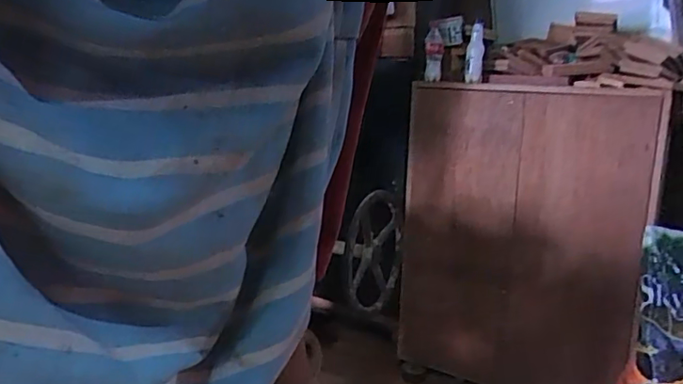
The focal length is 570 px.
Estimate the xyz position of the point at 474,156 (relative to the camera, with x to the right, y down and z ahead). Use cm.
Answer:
(42.6, -11.3, 181.1)

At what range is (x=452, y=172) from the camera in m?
1.85

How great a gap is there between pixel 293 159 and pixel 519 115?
160.5 cm

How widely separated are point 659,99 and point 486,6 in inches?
26.28

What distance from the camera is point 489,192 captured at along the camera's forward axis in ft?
5.88

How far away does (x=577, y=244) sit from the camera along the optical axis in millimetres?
1641

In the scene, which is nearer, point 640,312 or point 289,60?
point 289,60

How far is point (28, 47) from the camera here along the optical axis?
0.14m

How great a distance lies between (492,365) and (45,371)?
1691 mm

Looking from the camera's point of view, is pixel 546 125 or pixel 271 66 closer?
pixel 271 66

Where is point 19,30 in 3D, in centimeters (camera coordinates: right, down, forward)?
(-8.1, -4.1, 14.3)

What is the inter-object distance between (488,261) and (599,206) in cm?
36.2

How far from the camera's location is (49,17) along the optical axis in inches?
5.66

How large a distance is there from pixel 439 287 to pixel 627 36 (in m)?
0.96

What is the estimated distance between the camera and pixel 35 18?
0.14 m

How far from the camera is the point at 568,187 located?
65.56 inches

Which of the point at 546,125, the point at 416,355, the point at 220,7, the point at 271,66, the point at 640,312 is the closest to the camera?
the point at 220,7

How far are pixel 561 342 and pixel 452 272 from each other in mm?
380

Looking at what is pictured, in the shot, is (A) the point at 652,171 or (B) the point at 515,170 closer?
(A) the point at 652,171

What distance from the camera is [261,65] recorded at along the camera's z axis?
0.17 m

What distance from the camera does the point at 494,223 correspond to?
5.848 feet

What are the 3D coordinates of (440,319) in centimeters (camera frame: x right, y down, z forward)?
(32.1, 41.2, 182.6)

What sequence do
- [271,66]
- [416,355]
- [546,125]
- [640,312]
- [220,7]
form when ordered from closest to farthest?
[220,7] < [271,66] < [640,312] < [546,125] < [416,355]
